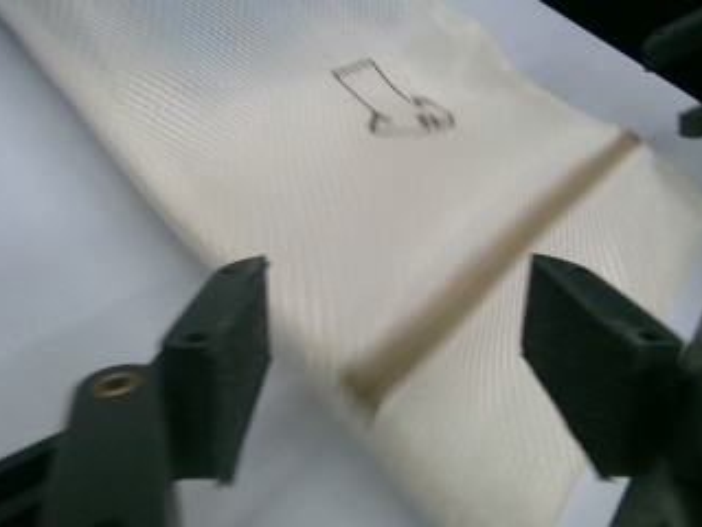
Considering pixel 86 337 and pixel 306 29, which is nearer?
pixel 86 337

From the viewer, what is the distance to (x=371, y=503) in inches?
5.19

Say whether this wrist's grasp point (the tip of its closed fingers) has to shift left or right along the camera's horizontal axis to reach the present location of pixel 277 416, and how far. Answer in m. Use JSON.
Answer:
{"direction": "left", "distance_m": 0.031}

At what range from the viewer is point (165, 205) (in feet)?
0.54

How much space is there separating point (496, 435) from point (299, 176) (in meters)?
0.12

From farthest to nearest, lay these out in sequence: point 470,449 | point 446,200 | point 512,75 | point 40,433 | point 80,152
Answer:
point 512,75 > point 446,200 > point 80,152 > point 470,449 > point 40,433

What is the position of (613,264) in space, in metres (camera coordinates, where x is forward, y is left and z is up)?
(0.227, -0.126, 0.000)

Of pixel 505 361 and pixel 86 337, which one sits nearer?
pixel 86 337

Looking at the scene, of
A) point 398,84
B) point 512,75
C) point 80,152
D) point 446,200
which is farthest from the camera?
point 512,75

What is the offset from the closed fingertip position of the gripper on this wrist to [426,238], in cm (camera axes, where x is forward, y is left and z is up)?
(8.5, -2.2, 1.8)

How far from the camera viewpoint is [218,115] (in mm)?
198

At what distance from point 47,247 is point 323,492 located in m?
0.11

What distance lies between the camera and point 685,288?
24.2 centimetres

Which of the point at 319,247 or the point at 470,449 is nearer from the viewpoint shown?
the point at 470,449

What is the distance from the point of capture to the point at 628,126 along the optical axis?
0.35 metres

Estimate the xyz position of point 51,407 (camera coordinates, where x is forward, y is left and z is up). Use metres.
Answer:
(0.123, 0.078, -0.037)

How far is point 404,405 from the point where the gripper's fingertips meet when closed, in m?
0.05

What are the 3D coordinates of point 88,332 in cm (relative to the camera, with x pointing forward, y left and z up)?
(13.7, 7.6, -2.0)

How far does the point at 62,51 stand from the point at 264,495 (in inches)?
6.68

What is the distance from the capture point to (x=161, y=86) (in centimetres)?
18.8

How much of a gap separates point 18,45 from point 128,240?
0.387ft

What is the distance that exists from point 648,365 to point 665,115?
0.41 m

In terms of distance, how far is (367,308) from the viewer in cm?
16.8

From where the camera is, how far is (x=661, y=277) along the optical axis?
238 millimetres

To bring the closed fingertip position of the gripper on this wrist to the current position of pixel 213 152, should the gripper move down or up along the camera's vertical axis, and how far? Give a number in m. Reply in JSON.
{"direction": "up", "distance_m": 0.051}

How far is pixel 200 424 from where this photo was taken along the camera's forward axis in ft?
0.22
